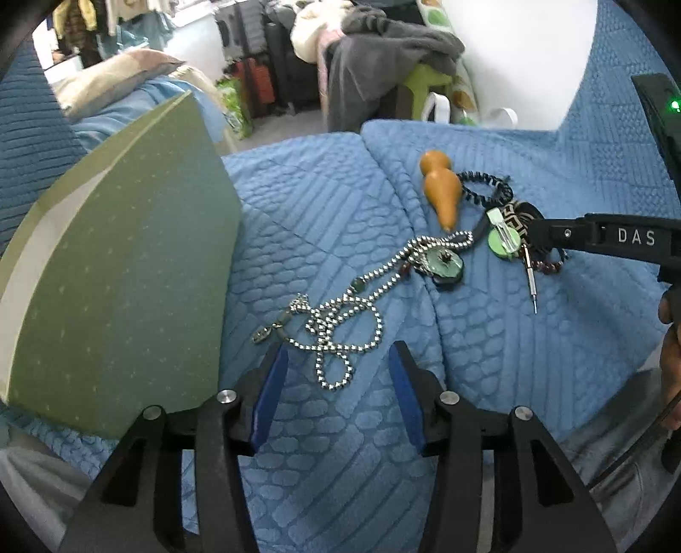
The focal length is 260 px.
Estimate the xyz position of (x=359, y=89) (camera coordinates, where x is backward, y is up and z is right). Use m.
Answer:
(-0.555, 0.502, 0.060)

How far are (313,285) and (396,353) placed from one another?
0.228 feet

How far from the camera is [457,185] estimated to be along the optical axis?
0.168 metres

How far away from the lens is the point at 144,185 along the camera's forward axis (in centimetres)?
7.6

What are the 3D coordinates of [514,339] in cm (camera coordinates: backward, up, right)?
(-12.3, -3.4, 10.2)

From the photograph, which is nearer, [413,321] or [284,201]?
[413,321]

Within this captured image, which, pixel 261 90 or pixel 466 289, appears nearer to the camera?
pixel 466 289

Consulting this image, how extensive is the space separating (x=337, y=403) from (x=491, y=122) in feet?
1.958

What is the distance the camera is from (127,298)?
0.220 feet

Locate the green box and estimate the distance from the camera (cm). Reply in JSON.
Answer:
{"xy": [127, 264], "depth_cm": 6.8}

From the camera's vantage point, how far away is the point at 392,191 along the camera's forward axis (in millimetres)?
192

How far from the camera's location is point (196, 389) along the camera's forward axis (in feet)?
0.332

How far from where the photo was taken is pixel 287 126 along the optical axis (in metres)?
1.227

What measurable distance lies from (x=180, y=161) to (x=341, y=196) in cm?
12.6

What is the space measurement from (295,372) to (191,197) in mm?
106

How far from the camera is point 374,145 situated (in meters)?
0.229

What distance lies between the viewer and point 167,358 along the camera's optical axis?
0.280ft

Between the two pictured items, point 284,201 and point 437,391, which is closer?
point 437,391

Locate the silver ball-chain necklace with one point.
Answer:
[341, 314]
